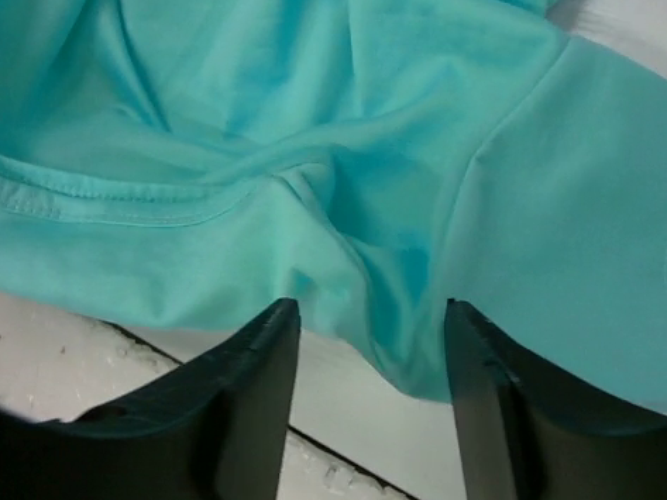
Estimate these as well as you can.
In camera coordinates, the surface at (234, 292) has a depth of 24 centimetres.
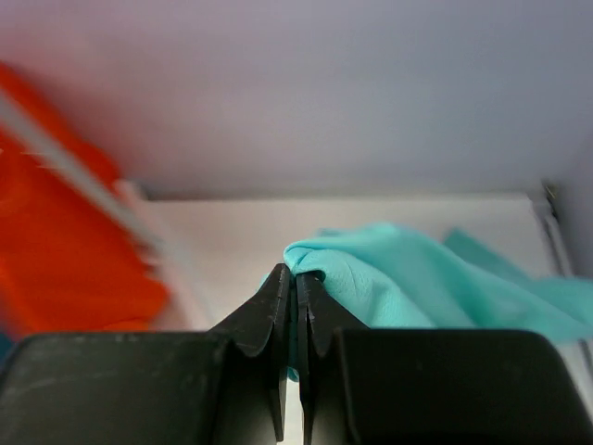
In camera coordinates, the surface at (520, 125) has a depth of 49 centimetres.
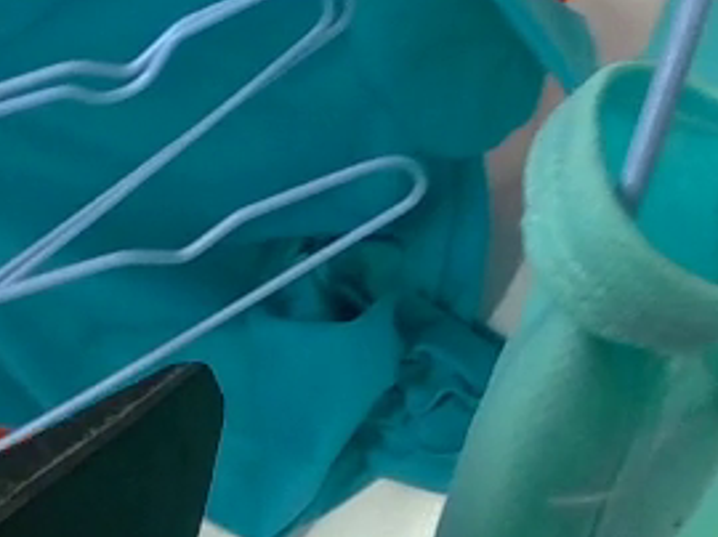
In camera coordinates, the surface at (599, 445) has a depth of 13 centimetres.
